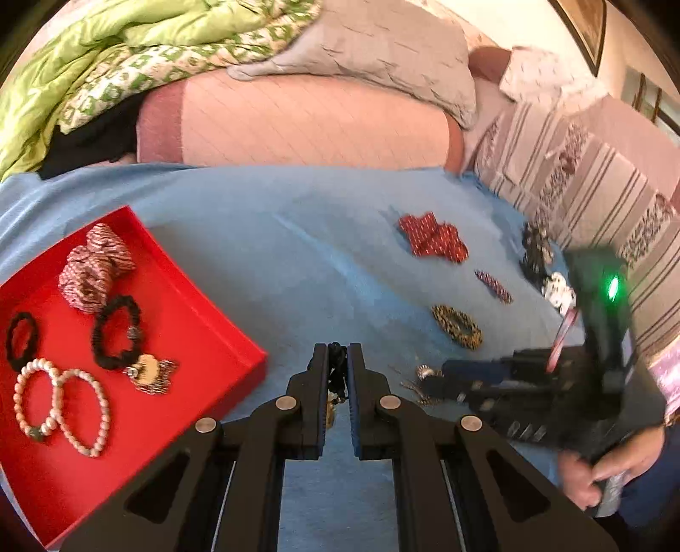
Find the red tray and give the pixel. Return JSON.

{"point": [204, 306]}

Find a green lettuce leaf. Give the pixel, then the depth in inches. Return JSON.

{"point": null, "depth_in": null}

